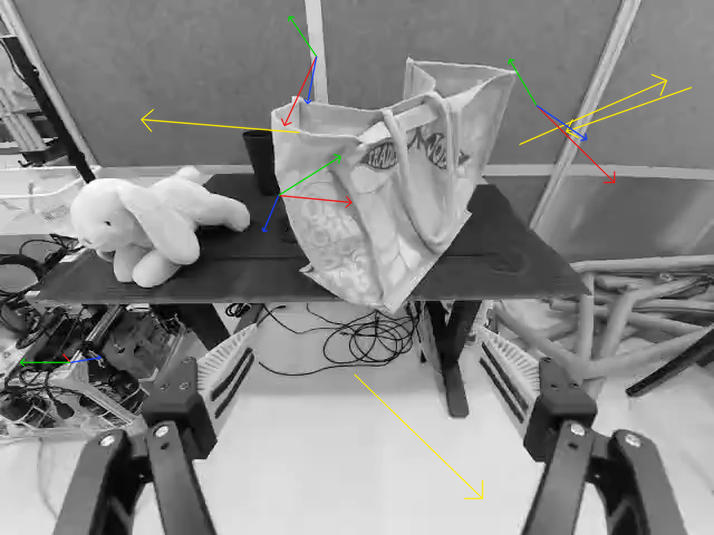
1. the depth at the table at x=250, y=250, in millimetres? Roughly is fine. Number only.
589
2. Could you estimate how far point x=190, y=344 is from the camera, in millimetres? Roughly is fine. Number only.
1134
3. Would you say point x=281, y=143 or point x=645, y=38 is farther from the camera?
point x=645, y=38
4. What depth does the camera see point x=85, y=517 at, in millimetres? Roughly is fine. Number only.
75
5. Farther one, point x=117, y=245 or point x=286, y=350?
point x=286, y=350
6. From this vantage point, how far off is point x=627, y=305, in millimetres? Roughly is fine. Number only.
1098
